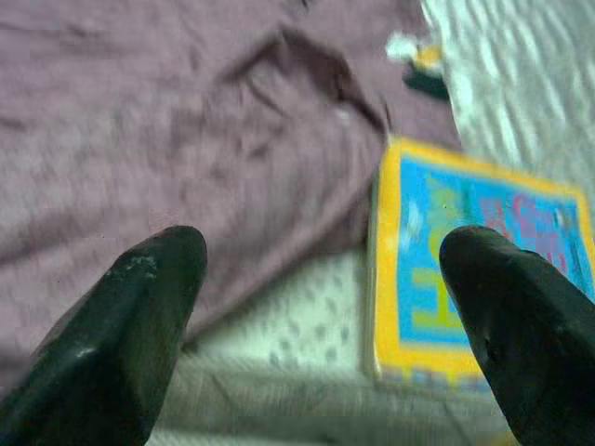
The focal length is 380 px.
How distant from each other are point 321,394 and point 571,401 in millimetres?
189

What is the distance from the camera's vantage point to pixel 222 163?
244mm

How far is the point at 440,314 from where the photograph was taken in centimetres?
24.1

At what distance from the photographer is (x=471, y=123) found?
397 millimetres

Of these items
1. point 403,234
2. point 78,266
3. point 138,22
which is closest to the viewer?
point 78,266

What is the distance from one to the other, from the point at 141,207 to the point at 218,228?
0.174 ft

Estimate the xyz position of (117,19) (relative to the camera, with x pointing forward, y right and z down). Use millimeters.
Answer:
(357, -172, -193)

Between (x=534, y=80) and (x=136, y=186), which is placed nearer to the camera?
(x=136, y=186)

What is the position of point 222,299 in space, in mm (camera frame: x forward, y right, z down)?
(197, -40, 40)

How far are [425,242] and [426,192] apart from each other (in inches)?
1.55

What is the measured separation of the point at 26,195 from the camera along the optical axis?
0.193 meters

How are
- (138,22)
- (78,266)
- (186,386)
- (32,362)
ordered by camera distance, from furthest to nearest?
1. (138,22)
2. (186,386)
3. (78,266)
4. (32,362)

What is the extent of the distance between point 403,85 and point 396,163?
5.31 inches

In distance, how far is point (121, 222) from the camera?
200 mm

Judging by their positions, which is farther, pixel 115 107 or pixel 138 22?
pixel 138 22

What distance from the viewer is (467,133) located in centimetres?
38.6

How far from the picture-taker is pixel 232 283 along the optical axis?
0.648 ft

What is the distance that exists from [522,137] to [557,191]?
0.110 metres

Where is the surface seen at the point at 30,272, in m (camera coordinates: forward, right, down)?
(0.179, -0.128, 0.023)

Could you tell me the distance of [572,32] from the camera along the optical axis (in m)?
0.556

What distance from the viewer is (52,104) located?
10.64 inches

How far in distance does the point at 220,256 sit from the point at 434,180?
173mm

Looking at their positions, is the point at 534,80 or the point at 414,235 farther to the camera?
the point at 534,80
